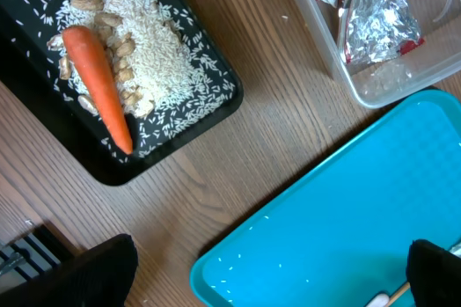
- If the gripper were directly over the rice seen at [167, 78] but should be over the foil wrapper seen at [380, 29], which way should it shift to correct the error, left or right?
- Right
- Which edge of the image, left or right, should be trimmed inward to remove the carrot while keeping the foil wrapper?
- Left
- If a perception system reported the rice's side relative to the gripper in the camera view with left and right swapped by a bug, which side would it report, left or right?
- Right
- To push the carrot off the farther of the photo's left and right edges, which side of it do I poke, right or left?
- Left
